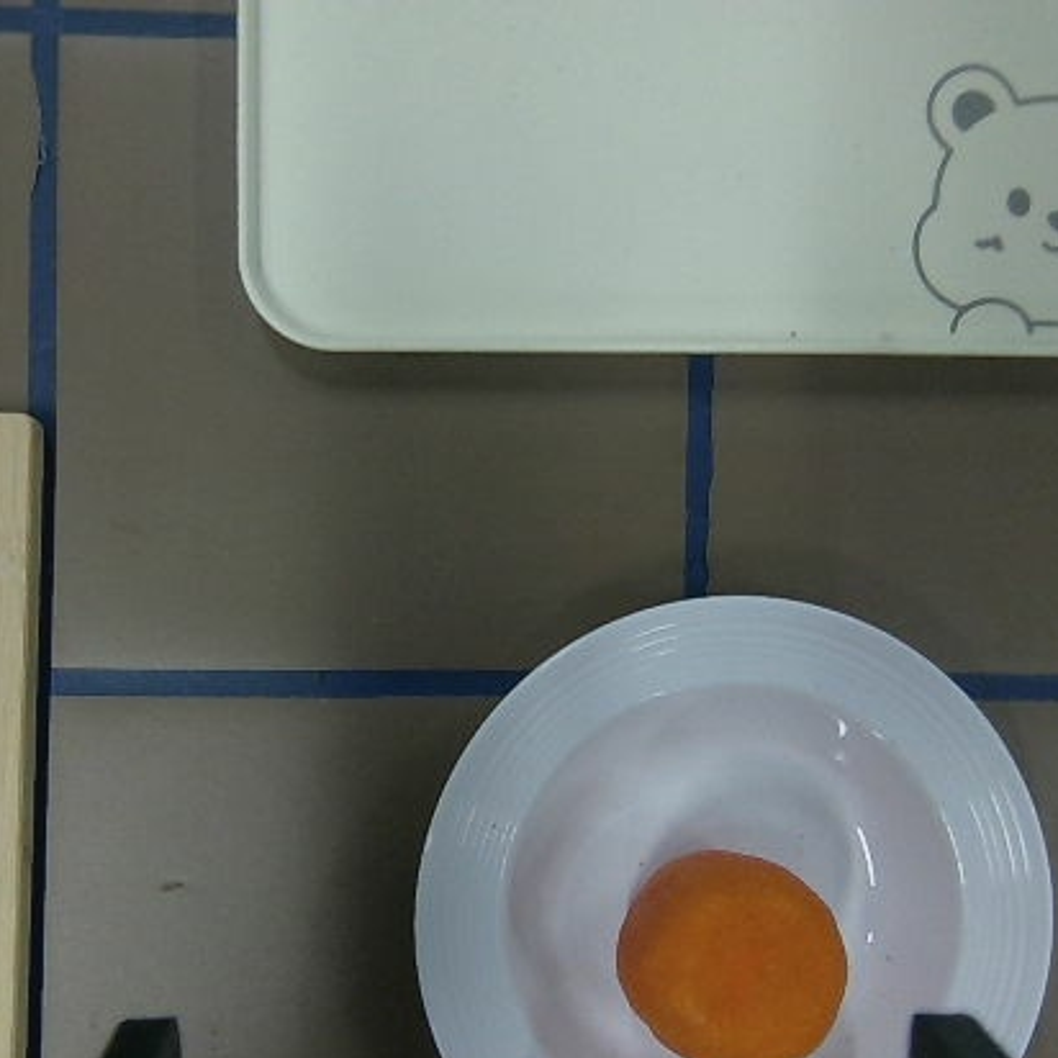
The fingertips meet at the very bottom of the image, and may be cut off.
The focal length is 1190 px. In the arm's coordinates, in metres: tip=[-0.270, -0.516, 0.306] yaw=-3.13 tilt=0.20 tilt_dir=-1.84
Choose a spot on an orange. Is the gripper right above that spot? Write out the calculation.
Orange: pixel (728, 943)
Going straight down, the gripper lands at: (441, 844)
Gap right in the image ≈ 0.092 m
Gap up in the image ≈ -0.030 m
Image right, in the arm's axes = (cos(yaw), sin(yaw)) = (cos(-3.13), sin(-3.13)) = (-1.000, -0.012)
Image up, in the arm's axes = (-sin(yaw), cos(yaw)) = (0.012, -1.000)
Move = gap right × image right + gap up × image up = 0.092 × (-1.000, -0.012) + (-0.030) × (0.012, -1.000) = (-0.092, 0.029) m
Target = tip + move = (-0.270, -0.516) + (-0.092, 0.029) = (-0.362, -0.487) m
Distance to move = √((-0.092)² + 0.029²) = 0.096 m
Lined up (within 0.02 m)? 0.096 ≥ 0.02, so no
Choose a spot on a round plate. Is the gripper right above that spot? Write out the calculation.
Round plate: pixel (774, 730)
Going straight down, the gripper lands at: (441, 844)
Gap right in the image ≈ 0.126 m
Gap up in the image ≈ 0.038 m
Image right, in the arm's axes = (cos(yaw), sin(yaw)) = (cos(-3.13), sin(-3.13)) = (-1.000, -0.012)
Image up, in the arm's axes = (-sin(yaw), cos(yaw)) = (0.012, -1.000)
Move = gap right × image right + gap up × image up = 0.126 × (-1.000, -0.012) + 0.038 × (0.012, -1.000) = (-0.126, -0.040) m
Target = tip + move = (-0.270, -0.516) + (-0.126, -0.040) = (-0.396, -0.556) m
Distance to move = √((-0.126)² + (-0.040)²) = 0.132 m
Lined up (within 0.02 m)? 0.132 ≥ 0.02, so no
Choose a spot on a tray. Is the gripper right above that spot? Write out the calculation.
Tray: pixel (938, 178)
Going straight down, the gripper lands at: (441, 844)
Gap right in the image ≈ 0.207 m
Gap up in the image ≈ 0.259 m
Image right, in the arm's axes = (cos(yaw), sin(yaw)) = (cos(-3.13), sin(-3.13)) = (-1.000, -0.012)
Image up, in the arm's axes = (-sin(yaw), cos(yaw)) = (0.012, -1.000)
Move = gap right × image right + gap up × image up = 0.207 × (-1.000, -0.012) + 0.259 × (0.012, -1.000) = (-0.204, -0.261) m
Target = tip + move = (-0.270, -0.516) + (-0.204, -0.261) = (-0.474, -0.777) m
Distance to move = √((-0.204)² + (-0.261)²) = 0.331 m
Lined up (within 0.02 m)? 0.331 ≥ 0.02, so no
